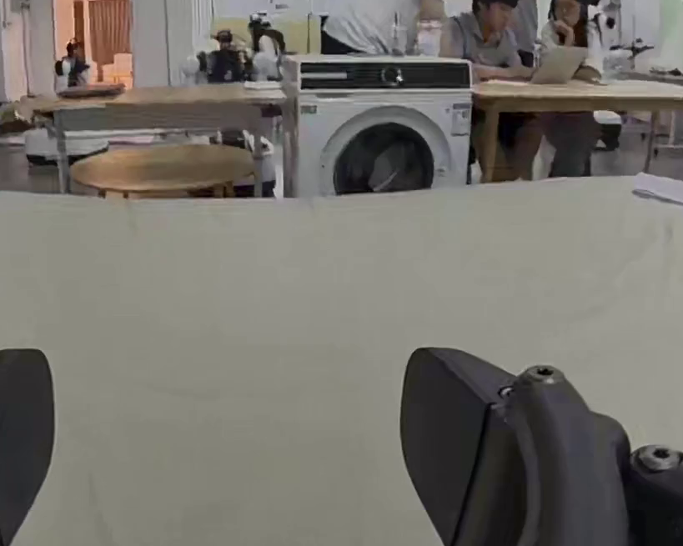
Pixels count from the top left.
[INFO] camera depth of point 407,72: 1.39 metres
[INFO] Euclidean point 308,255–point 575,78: 2.09 metres
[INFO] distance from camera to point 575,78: 2.14 metres
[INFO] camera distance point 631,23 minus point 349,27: 3.40 metres
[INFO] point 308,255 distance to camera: 0.73 metres
